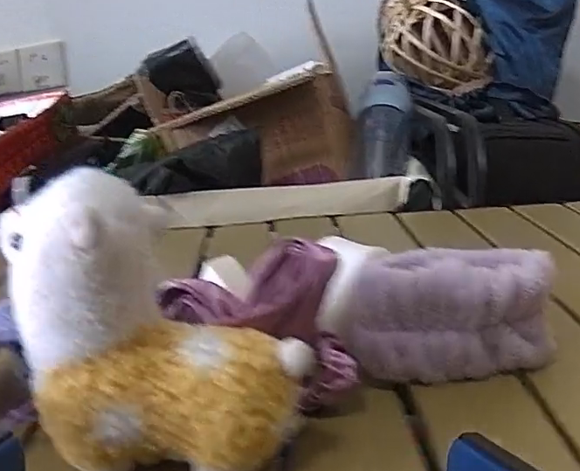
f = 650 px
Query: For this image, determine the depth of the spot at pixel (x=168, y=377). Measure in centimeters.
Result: around 22.9 cm
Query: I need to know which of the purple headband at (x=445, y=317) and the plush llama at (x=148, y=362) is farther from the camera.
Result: the purple headband
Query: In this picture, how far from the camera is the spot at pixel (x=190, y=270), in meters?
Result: around 0.513 m
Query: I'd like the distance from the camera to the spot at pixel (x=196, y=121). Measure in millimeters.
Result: around 806 mm
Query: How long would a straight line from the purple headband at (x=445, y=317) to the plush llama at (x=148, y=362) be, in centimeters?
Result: around 13.7 cm
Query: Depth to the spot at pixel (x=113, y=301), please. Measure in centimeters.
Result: around 22.5 cm
